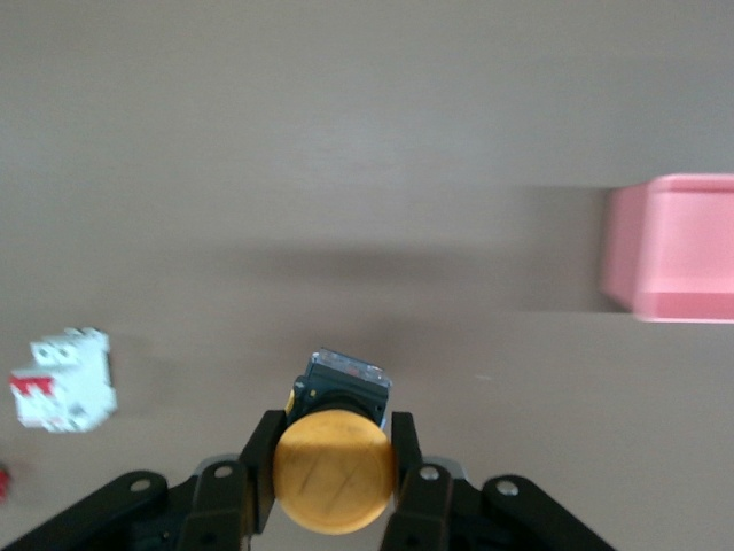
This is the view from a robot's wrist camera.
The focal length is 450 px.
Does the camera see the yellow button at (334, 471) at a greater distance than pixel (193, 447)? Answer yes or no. no
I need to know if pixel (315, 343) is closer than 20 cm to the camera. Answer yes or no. no
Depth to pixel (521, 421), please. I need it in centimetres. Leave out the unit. 42.1
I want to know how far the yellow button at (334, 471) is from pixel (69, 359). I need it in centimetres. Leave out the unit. 33.4
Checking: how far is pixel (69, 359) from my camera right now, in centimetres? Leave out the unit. 36.6
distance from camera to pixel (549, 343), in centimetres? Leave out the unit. 40.9
